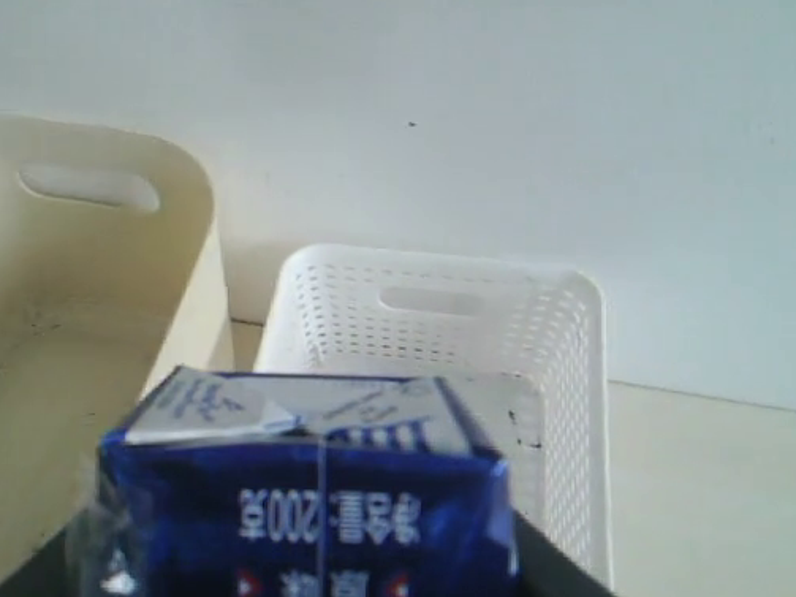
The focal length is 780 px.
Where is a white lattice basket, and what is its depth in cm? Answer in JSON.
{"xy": [513, 331], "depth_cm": 38.9}
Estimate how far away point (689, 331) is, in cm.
37.2
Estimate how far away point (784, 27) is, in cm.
24.1
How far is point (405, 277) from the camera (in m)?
0.377
